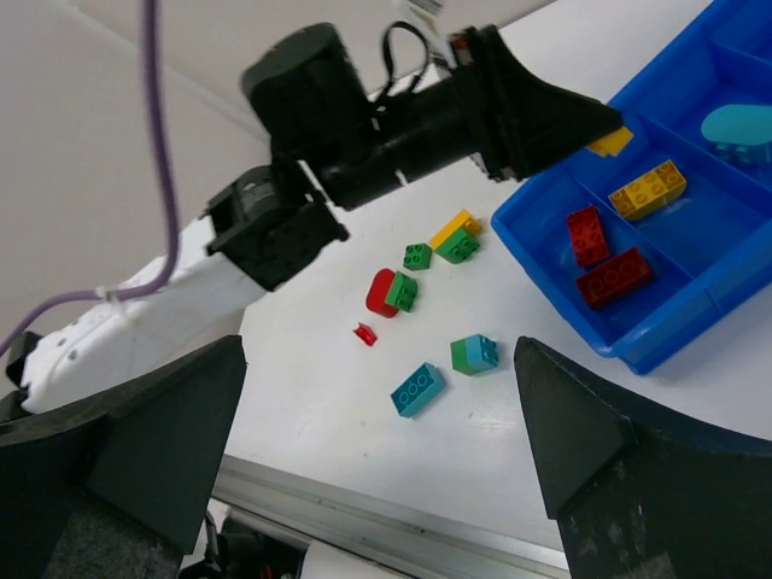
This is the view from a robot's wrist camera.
Q1. Reading the scene left to right like a line of text, which comes first, the green lego located at (460, 246) or the yellow lego located at (655, 189)?
A1. the green lego

Q2. If both were identical tools, which would look larger to this wrist camera, the green lego located at (460, 246) or the yellow brick located at (612, 144)?
A2. the yellow brick

Q3. If the picture were gradually cropped from its left side, which of the green lego located at (460, 246) or the yellow lego located at (655, 189) would survive longer?
A3. the yellow lego

Q4. If a grayscale depth render shows close things white and distant things black, which would be whiter, the yellow brick located at (612, 144) or the green lego located at (460, 246)?
A4. the yellow brick

Q5. If a horizontal line swept down the image from its top edge, which would it touch first, the green lego located at (460, 246) or the yellow brick located at (612, 144)?
A5. the yellow brick

